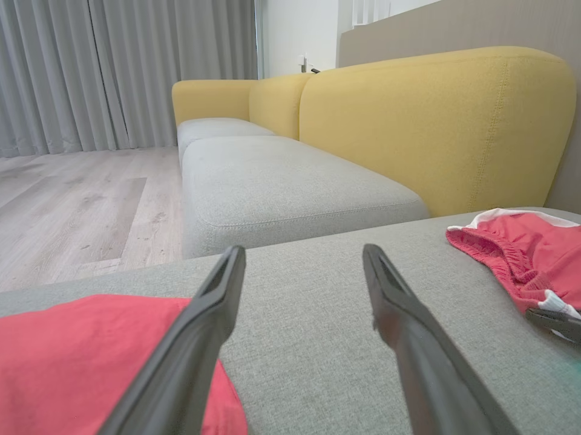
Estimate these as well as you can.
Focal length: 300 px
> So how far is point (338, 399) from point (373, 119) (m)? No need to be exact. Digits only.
0.93
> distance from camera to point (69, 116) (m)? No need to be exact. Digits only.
2.83
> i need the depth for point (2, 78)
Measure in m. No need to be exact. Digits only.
2.54
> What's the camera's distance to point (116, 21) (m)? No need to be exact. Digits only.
2.72
